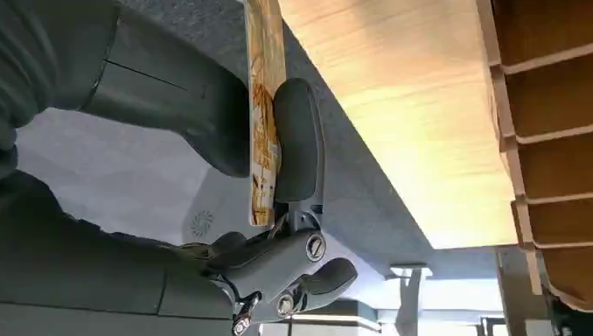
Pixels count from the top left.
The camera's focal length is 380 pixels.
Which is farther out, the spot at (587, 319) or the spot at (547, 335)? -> the spot at (547, 335)
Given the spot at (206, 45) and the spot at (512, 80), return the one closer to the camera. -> the spot at (512, 80)
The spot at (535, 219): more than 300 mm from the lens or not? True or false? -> false
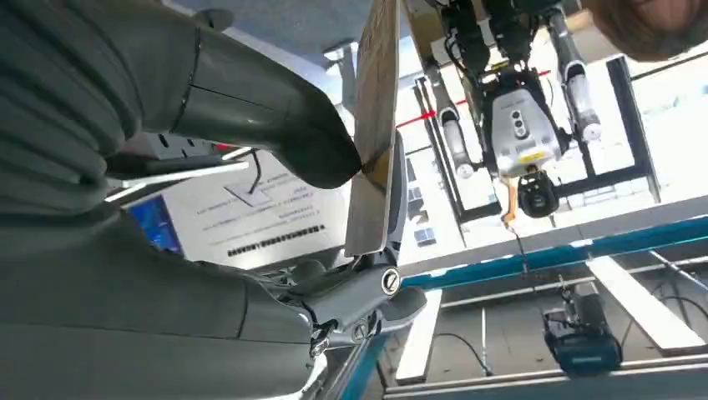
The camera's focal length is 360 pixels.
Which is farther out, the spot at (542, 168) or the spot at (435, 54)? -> the spot at (435, 54)
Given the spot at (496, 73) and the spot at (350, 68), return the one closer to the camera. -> the spot at (496, 73)
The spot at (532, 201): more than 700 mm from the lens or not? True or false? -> true
